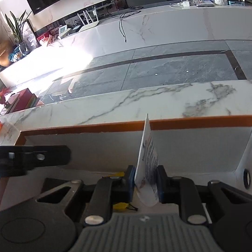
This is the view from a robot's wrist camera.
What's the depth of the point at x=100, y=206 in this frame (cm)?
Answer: 6.7
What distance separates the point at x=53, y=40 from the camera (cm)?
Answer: 156.8
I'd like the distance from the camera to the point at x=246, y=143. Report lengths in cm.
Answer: 14.5
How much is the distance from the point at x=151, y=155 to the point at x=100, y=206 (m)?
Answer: 0.064
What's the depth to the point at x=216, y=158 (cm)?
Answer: 17.8
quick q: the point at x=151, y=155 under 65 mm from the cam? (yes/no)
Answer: no
